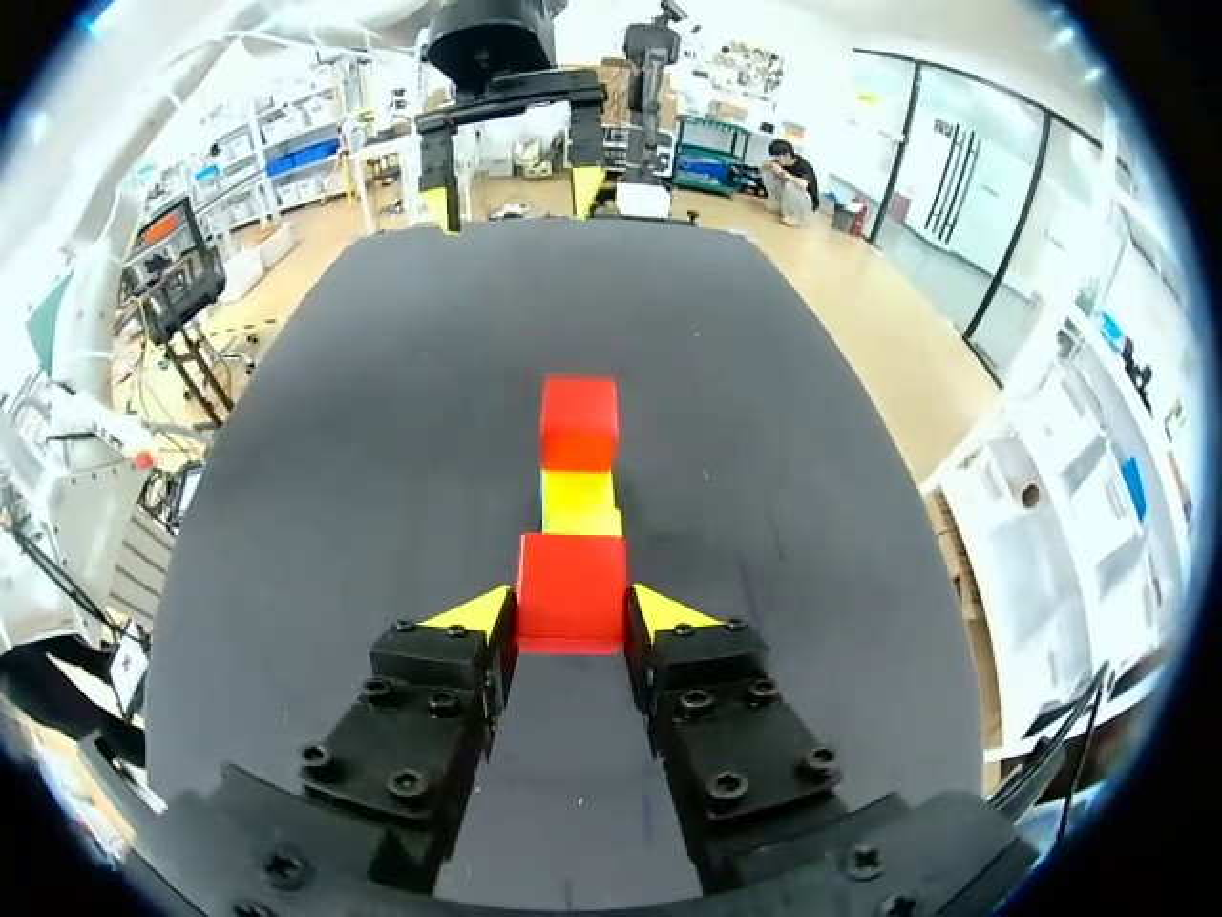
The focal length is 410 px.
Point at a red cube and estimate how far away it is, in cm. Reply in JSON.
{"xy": [579, 421], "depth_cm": 15.8}
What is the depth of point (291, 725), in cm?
15.2
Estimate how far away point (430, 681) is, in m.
0.061
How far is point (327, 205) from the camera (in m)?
2.926
